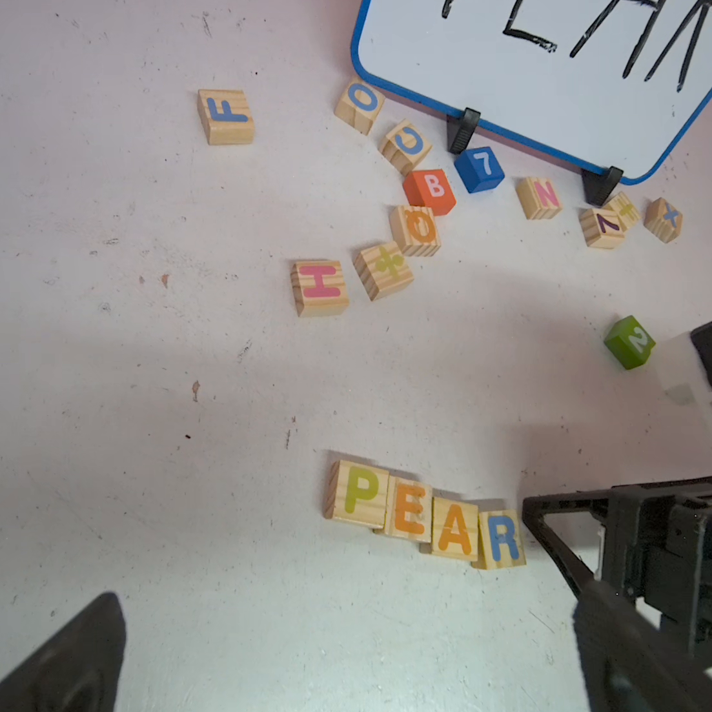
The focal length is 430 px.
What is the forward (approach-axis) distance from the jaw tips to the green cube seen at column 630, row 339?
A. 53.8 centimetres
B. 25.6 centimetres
B.
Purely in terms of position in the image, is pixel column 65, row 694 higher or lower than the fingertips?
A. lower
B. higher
A.
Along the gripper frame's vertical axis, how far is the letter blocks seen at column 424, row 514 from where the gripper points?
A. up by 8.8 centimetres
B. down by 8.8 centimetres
B.
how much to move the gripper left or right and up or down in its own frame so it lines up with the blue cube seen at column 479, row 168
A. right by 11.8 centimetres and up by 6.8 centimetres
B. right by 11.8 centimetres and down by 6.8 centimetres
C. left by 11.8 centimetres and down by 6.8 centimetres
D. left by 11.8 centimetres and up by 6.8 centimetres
A.
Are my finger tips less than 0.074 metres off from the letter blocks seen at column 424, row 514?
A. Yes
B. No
B.
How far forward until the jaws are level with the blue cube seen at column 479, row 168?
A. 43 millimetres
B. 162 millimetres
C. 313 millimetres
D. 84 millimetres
C.
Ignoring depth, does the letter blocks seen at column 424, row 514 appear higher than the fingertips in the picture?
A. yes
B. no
A.
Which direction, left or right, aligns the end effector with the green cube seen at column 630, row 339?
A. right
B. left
A.
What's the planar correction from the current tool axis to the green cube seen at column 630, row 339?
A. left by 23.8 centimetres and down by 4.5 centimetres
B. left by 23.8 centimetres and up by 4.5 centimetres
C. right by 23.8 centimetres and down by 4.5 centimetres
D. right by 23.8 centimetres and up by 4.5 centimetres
C.
